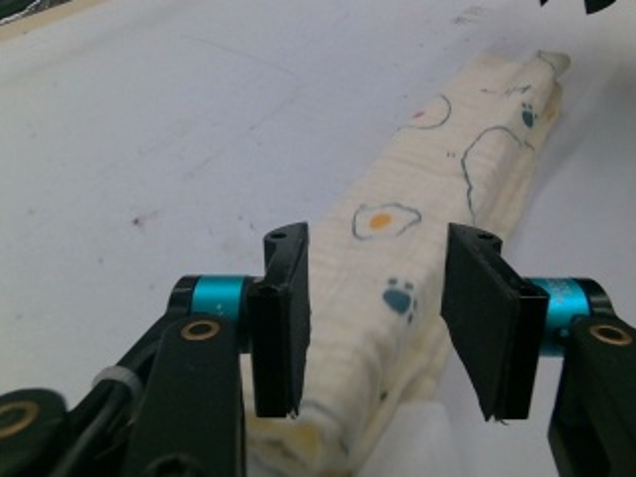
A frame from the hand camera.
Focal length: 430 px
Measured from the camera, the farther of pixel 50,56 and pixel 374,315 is pixel 50,56.
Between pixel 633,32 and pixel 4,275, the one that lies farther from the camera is pixel 633,32.
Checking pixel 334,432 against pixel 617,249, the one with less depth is pixel 334,432.
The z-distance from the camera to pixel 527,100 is 25.5 cm.
